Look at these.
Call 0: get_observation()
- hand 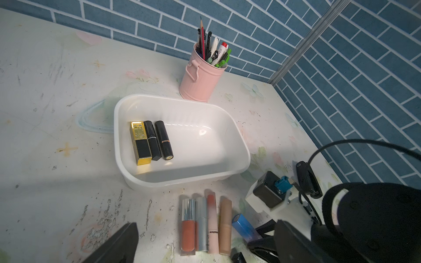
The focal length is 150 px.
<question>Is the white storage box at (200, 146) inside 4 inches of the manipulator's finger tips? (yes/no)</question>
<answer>no</answer>
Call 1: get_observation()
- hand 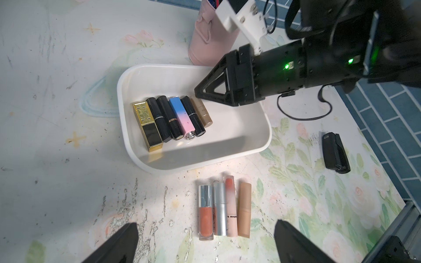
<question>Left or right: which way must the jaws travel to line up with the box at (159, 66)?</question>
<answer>left</answer>
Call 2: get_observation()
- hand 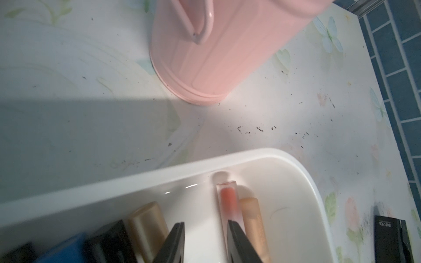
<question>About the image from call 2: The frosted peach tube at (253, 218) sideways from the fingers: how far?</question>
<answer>1.6 inches right</answer>
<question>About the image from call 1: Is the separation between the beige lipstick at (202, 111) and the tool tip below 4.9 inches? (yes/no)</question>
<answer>no</answer>
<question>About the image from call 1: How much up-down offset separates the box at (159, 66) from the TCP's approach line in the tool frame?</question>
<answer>3.2 inches up</answer>
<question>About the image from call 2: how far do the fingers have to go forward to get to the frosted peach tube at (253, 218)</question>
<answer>roughly 0.9 inches</answer>
